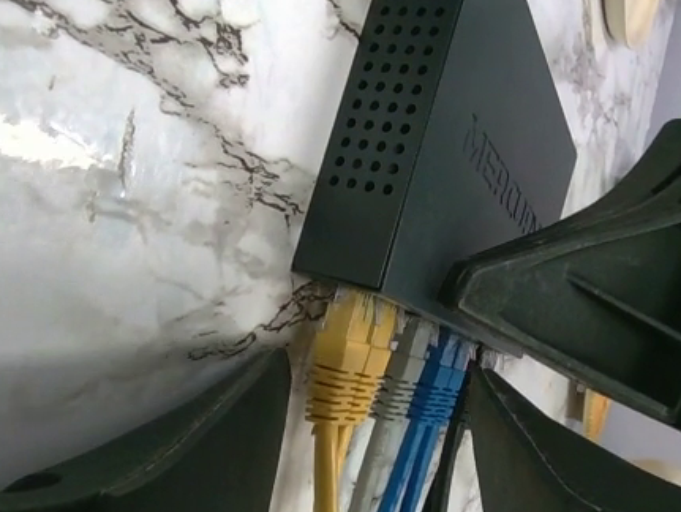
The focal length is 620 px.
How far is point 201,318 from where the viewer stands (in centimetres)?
12.9

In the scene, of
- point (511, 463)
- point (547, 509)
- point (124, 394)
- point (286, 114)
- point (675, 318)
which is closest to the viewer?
point (547, 509)

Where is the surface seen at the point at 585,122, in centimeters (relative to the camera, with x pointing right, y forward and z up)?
(16.1, 40.1, 8.8)

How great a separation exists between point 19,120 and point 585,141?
38.9 cm

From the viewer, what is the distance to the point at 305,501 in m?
0.179

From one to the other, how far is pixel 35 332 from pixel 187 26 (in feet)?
0.189

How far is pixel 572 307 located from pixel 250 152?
9.9cm

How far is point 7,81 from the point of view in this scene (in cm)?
8.9

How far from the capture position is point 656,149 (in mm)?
208

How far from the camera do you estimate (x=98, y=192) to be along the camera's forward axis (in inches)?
4.08

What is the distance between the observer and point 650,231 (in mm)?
169

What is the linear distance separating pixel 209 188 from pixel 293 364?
5.6 centimetres

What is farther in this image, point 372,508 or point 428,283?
point 372,508

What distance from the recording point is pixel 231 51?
12.3 cm

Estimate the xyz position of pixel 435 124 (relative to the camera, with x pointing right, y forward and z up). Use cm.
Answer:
(2.3, 14.7, 3.1)

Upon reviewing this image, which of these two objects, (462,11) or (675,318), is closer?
(462,11)

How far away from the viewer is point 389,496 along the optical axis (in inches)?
8.40

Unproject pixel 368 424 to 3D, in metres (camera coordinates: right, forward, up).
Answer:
(0.010, 0.205, -0.057)

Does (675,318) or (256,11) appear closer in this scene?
(256,11)

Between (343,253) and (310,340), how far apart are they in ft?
0.104

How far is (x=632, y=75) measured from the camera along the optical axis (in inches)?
21.00

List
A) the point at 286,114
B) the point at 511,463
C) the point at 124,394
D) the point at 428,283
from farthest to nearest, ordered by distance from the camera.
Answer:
the point at 428,283, the point at 286,114, the point at 124,394, the point at 511,463

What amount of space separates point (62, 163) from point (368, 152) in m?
0.072
